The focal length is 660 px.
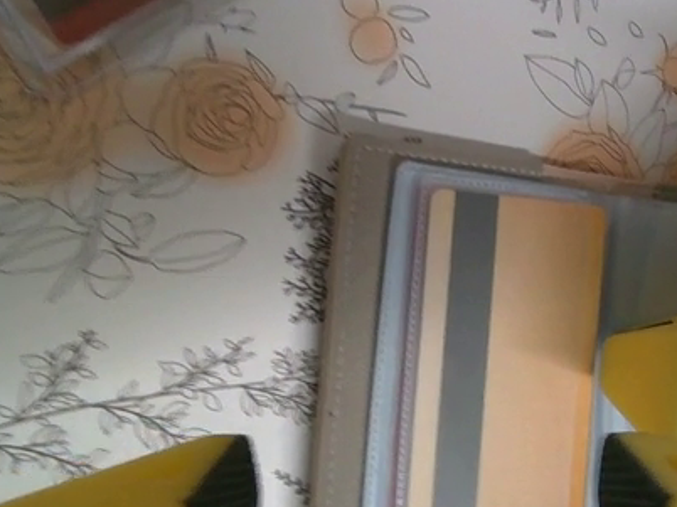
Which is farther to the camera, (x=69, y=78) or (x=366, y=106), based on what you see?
(x=366, y=106)

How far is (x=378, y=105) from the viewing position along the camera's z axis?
16.3 centimetres

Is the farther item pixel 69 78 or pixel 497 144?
pixel 497 144

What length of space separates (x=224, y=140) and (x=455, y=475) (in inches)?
3.86

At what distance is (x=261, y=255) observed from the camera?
0.156 m

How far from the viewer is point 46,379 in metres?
0.143

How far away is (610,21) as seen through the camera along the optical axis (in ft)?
0.605

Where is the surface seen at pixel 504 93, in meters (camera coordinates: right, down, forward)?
(0.045, -0.044, 0.174)

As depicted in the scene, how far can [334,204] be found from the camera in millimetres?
159

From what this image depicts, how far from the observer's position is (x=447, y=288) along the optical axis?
159 mm

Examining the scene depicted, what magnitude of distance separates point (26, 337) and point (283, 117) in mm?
72

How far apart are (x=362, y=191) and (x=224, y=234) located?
3.3cm

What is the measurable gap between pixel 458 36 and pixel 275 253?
0.075m

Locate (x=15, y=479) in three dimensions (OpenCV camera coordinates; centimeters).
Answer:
(-6.5, 4.5, 14.2)

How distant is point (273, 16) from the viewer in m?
0.154

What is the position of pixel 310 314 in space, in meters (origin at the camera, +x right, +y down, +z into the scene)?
(-0.006, 0.014, 0.160)

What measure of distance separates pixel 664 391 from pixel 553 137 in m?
0.075

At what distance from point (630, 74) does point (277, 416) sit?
0.141 metres

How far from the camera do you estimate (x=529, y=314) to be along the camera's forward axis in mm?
167

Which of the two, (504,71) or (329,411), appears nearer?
(329,411)

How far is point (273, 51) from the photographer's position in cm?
15.4
